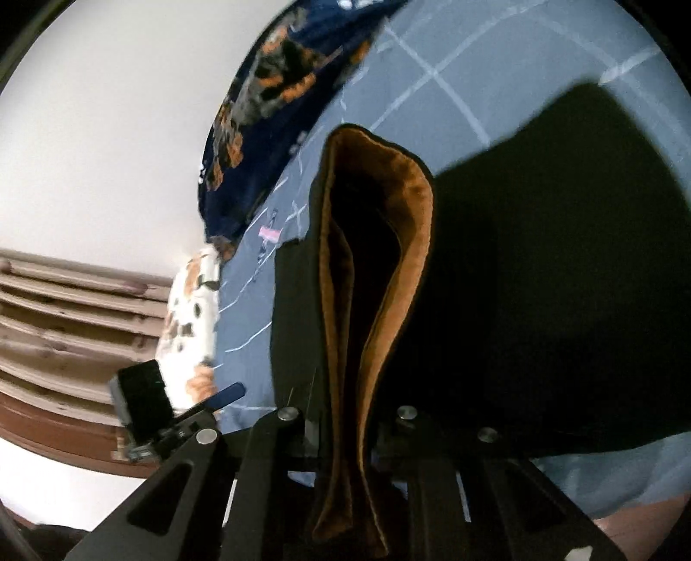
(1) distance from camera to point [323, 473] (mm)?
Solution: 71
(2) Distance of point [192, 220] from the lens (mm)?
Solution: 800
(3) How far away from the viewer does point [464, 110] sit (mm)?
Solution: 149
(4) Compute the depth of point [537, 149] in camera coordinates. (in mm)
Solution: 104
(5) How far is point [403, 432] from where the picture was taken (mm)?
Solution: 77
(6) Distance of point [442, 105] from the lens (mm)?
Solution: 166
(7) What depth does the camera see point [225, 333] at (mm)?
Solution: 649
